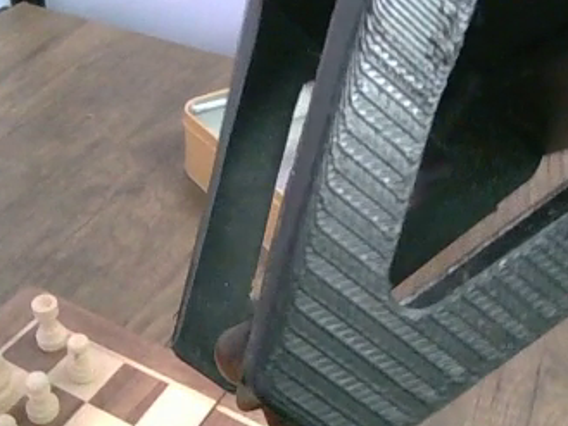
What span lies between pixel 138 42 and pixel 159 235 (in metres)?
0.327

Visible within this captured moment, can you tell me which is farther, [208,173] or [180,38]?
[180,38]

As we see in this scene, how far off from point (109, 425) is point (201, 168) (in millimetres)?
240

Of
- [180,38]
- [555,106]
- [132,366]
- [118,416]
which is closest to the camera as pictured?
[555,106]

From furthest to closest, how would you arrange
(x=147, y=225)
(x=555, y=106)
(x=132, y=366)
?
(x=147, y=225) → (x=132, y=366) → (x=555, y=106)

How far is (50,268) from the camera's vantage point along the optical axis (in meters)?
0.466

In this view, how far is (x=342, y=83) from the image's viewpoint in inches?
2.55

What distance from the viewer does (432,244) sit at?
0.409 ft

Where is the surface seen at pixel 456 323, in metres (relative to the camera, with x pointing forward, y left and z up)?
(0.068, -0.018, -0.011)

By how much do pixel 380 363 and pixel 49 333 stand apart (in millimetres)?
340

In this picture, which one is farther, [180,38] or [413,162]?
[180,38]

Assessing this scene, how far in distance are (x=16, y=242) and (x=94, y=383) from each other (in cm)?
16.3

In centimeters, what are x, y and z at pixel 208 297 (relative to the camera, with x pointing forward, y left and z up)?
(10.8, 1.2, -1.3)

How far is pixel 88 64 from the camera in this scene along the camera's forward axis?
27.50 inches

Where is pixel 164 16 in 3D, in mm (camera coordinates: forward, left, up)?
(806, 138, 230)

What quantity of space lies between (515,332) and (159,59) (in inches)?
27.18

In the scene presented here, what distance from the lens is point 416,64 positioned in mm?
64

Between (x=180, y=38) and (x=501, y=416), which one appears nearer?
(x=501, y=416)

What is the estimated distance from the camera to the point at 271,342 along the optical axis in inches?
2.59

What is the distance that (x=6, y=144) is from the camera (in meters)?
0.575

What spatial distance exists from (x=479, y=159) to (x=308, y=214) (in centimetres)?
7.4

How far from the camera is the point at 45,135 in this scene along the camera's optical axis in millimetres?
592

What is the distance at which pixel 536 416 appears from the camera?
39.6cm
